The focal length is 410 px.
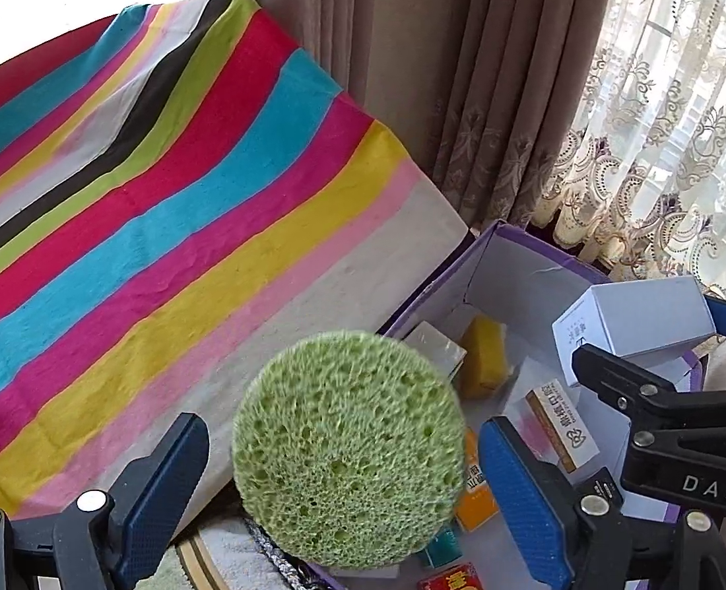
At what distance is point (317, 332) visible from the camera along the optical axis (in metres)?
0.26

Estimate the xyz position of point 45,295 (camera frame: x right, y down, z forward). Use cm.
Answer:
(-25.4, -0.2, 25.5)

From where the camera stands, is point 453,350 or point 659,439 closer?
point 659,439

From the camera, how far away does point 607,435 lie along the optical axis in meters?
0.33

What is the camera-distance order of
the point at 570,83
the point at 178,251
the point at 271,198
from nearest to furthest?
the point at 178,251
the point at 271,198
the point at 570,83

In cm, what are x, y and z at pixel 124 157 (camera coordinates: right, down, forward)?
(-26.0, -15.5, 37.6)

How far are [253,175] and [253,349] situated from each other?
18.6 centimetres

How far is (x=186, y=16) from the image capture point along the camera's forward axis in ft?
1.22

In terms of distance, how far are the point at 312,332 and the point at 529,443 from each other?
0.638 ft

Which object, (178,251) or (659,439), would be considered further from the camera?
(178,251)

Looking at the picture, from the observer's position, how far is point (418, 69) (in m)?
0.79

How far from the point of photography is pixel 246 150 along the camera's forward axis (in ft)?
1.21

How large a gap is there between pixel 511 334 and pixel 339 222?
0.690 feet

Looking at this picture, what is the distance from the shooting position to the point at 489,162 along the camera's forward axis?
906mm

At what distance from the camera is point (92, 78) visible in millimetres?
425

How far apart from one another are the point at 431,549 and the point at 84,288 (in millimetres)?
322

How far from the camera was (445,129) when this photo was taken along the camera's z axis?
958 millimetres

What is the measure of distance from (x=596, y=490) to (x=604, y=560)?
279 millimetres

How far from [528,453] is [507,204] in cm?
95.1

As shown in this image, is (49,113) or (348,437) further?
(49,113)

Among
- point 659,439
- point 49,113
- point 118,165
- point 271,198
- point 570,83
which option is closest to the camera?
point 659,439

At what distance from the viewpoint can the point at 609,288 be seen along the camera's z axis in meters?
0.16

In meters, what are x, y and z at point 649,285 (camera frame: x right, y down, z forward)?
(0.135, -0.006, 0.158)
